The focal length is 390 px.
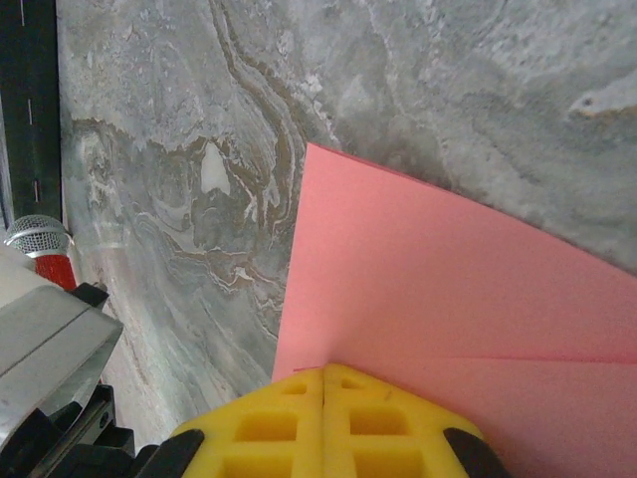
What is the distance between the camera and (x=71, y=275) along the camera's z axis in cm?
36.4

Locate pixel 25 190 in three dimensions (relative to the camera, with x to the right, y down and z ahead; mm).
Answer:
(-283, -47, 370)

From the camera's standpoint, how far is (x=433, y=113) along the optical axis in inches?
2.70

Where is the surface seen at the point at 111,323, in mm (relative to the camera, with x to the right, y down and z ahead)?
(-54, 22, 100)

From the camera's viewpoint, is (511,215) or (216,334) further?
(216,334)

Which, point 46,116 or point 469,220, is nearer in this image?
point 469,220

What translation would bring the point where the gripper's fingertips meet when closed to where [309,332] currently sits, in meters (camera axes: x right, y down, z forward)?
(-0.004, -0.012, 0.004)

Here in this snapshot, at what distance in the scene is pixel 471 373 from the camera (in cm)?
6.6

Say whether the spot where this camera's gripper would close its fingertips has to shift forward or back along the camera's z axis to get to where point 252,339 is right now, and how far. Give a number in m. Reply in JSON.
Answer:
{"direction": "forward", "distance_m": 0.035}

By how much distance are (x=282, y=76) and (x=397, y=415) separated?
3.26 inches

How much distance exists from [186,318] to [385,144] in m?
0.129

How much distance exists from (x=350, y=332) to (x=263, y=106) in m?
0.065

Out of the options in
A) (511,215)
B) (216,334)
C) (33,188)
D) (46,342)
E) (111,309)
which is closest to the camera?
(511,215)

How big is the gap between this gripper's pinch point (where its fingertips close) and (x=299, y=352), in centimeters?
1.2

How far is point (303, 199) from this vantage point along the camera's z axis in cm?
9.3

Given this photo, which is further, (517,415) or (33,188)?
(33,188)

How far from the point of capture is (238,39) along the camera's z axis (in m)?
0.113

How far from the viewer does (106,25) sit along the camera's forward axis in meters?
0.209

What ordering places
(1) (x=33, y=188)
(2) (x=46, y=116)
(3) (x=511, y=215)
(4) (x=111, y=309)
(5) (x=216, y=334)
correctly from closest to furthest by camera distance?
(3) (x=511, y=215)
(5) (x=216, y=334)
(4) (x=111, y=309)
(2) (x=46, y=116)
(1) (x=33, y=188)

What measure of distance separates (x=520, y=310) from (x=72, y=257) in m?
0.434

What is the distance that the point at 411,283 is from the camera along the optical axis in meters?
0.073

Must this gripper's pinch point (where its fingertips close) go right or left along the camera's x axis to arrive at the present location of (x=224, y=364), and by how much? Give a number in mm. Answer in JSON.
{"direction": "left", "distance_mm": 37}

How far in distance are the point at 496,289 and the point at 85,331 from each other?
92 mm

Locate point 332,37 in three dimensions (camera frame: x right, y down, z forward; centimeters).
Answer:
(0.3, -4.4, 8.4)

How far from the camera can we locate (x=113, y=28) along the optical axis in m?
0.200

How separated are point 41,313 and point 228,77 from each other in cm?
8.2

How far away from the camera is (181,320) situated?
177mm
